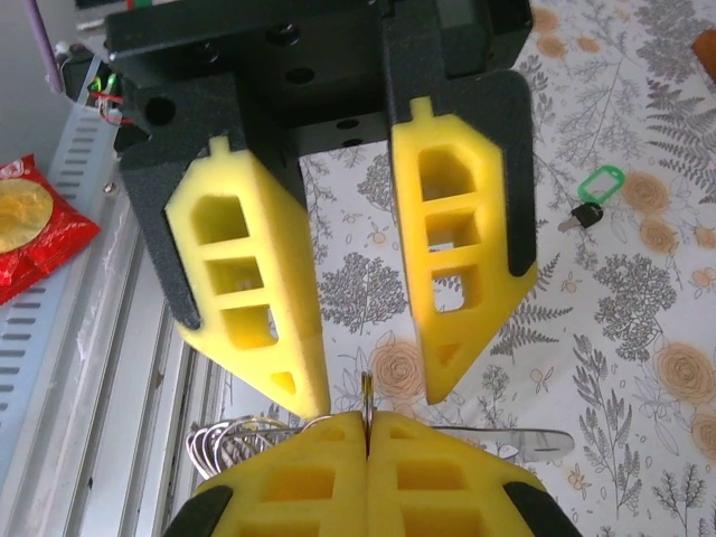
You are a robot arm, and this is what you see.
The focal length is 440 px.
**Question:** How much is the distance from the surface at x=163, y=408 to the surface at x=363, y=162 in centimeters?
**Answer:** About 22.9 centimetres

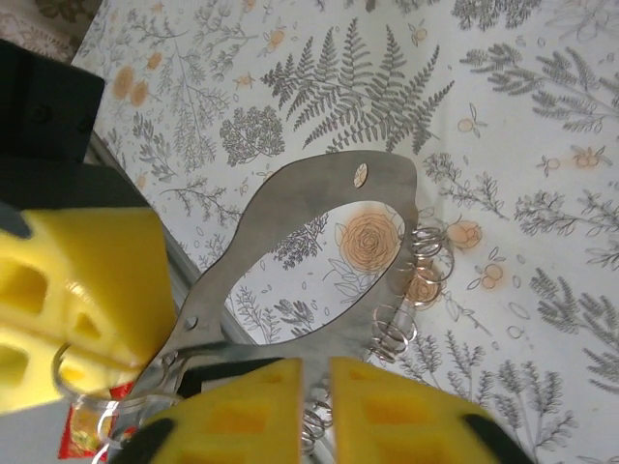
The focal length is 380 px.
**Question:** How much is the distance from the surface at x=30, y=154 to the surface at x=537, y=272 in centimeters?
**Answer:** About 22.2 centimetres

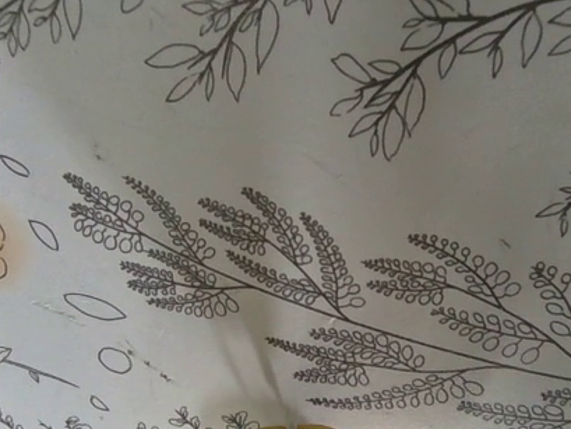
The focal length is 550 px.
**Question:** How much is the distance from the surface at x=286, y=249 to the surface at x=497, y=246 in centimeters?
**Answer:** About 3.1 centimetres

